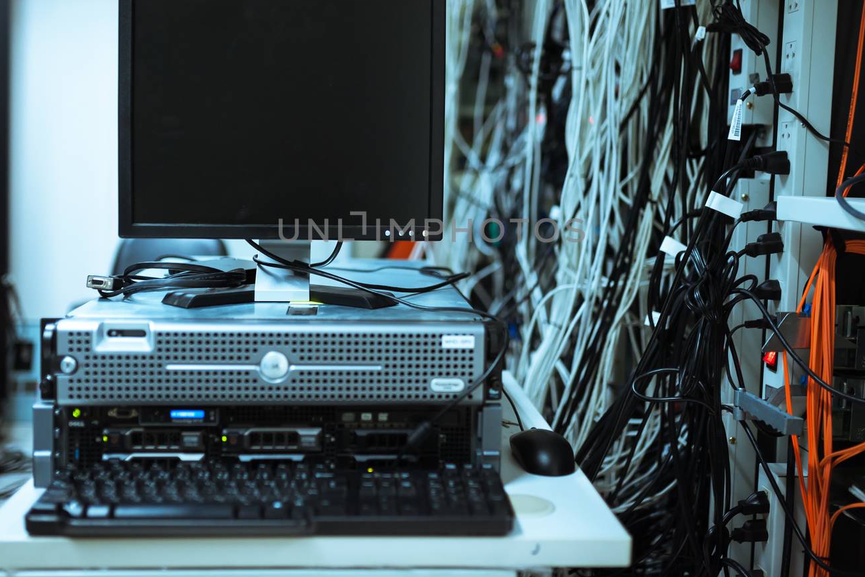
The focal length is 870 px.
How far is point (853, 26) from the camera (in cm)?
109.4
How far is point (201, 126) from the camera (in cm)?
95.8
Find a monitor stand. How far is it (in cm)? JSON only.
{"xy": [280, 285], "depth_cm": 99.4}
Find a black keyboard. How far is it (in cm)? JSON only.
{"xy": [269, 502], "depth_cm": 79.2}
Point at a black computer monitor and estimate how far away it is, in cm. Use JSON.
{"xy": [278, 106], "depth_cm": 96.9}
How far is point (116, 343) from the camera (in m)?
0.850
